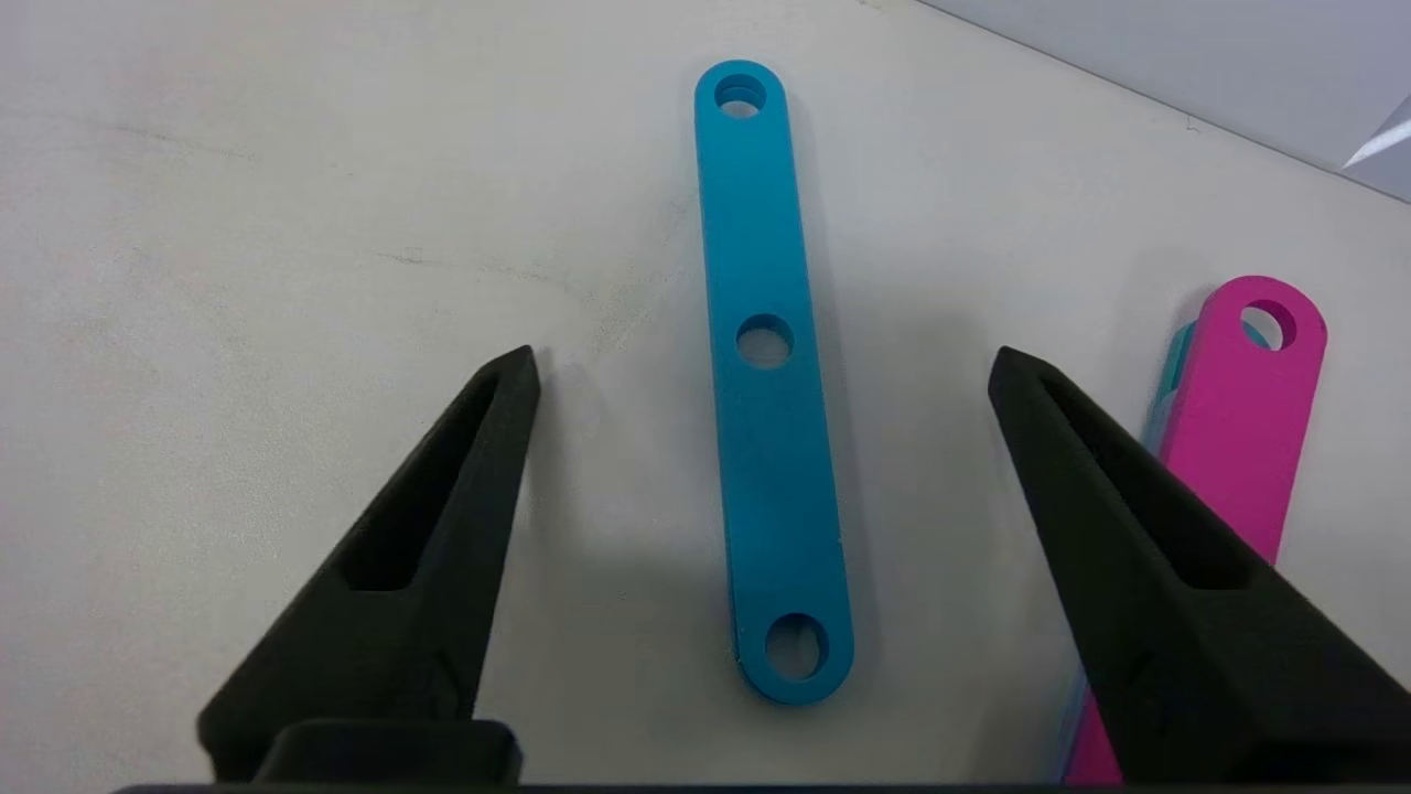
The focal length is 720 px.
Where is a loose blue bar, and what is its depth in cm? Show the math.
Position in the image: (773, 441)
Edge pixels: (740, 61), (800, 705)
Apparent span = sqrt((800 - 740)^2 + (705 - 61)^2) = 647 px
Physical span ≈ 11.6 cm
Distance = focal length * physical span / apparent span = 720 * 11.6 / 647 = 12.9 cm
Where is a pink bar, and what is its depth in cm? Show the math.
Position in the image: (1234, 441)
Edge pixels: (1176, 397), (1306, 428)
Apparent span = sqrt((1306 - 1176)^2 + (428 - 397)^2) = 134 px
Physical span ≈ 2.1 cm
Distance = focal length * physical span / apparent span = 720 * 2.1 / 134 = 11.3 cm
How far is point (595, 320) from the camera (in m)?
0.13
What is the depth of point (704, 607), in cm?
11.7
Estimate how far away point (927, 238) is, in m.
0.14
